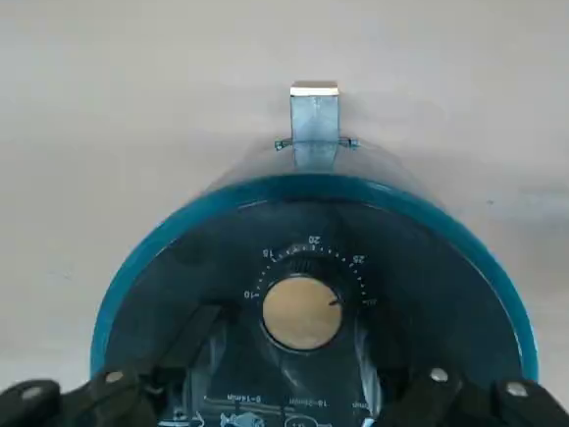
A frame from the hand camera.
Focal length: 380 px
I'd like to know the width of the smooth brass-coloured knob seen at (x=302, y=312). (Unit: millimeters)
30 millimeters wide.

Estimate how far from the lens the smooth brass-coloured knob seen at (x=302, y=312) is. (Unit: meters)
It's about 0.144 meters away.

